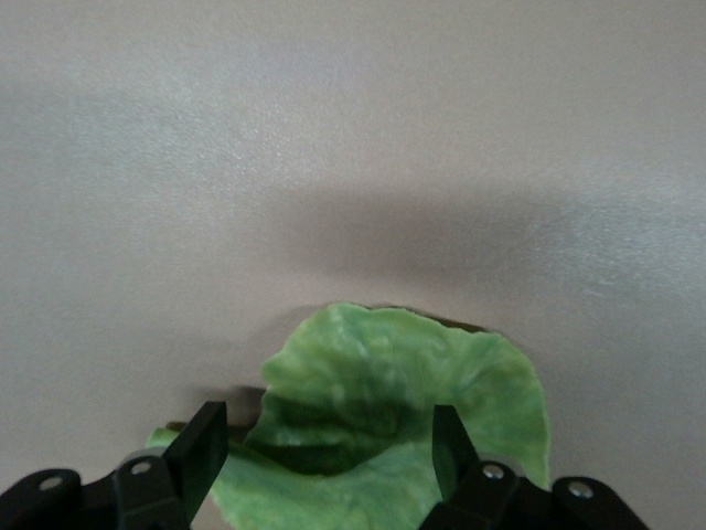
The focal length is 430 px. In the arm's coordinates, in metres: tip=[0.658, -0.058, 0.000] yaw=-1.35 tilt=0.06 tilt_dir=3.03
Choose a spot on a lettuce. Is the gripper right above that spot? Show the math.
Lettuce: at (386, 420)
Going straight down, the gripper lands at: (329, 431)
Error right in the image ≈ 0.022 m
Error up in the image ≈ 0.007 m
Image right, in the arm's axes = (cos(yaw), sin(yaw)) = (cos(-1.35), sin(-1.35)) = (0.219, -0.976)
Image up, in the arm's axes = (-sin(yaw), cos(yaw)) = (0.976, 0.219)
Move = error right · image right + error up · image up = 0.022 · (0.219, -0.976) + 0.007 · (0.976, 0.219) = (0.012, -0.020) m
Goal = tip + move = (0.658, -0.058) + (0.012, -0.020) = (0.670, -0.078) m
Distance to move = √(0.012² + (-0.020)²) = 0.023 m
Lined up (within 0.02 m)? 0.023 ≥ 0.02, so no
